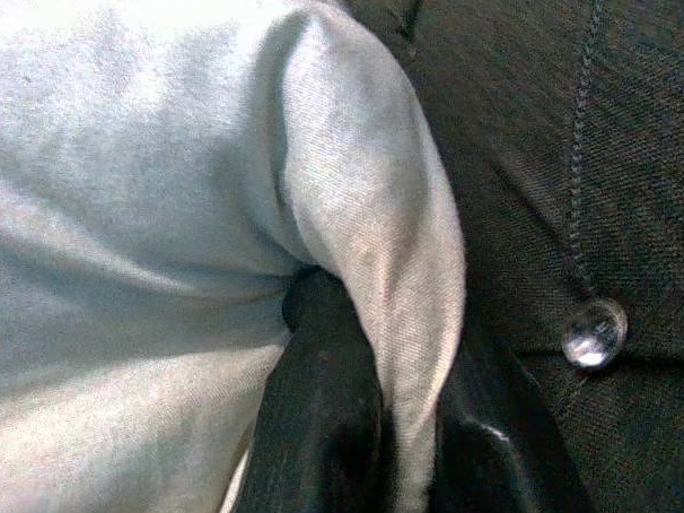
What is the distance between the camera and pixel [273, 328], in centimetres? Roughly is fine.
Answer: 10 centimetres
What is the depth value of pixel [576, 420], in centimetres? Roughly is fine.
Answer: 9 centimetres
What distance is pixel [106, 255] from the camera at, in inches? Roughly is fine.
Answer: 3 inches
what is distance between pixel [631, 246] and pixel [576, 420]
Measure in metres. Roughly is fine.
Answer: 0.04 metres
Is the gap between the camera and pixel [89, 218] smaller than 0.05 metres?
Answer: no
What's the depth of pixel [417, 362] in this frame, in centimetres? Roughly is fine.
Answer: 6 centimetres
